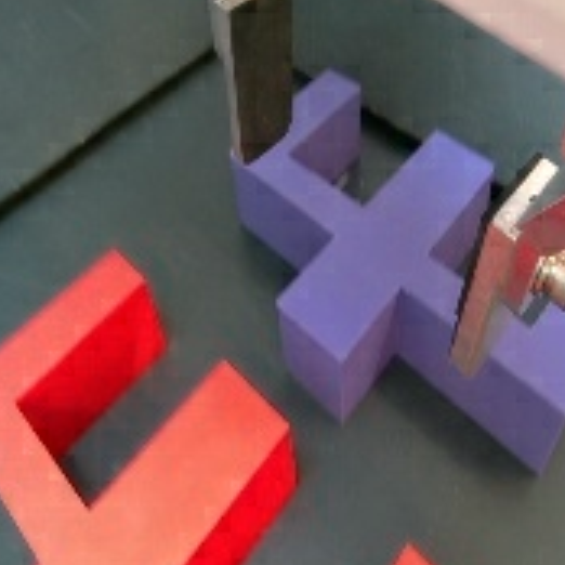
What's the z-distance of the spot at pixel (443,238) from the camera?
A. 1161 mm
B. 193 mm
C. 351 mm
D. 639 mm
B
Determine the distance from the spot at pixel (176,1) to the spot at pixel (443,238).
A. 131 mm
B. 53 mm
C. 205 mm
D. 83 mm
C
the spot at pixel (225,138) or the spot at pixel (436,495) nearer to camera
A. the spot at pixel (225,138)
B. the spot at pixel (436,495)
B
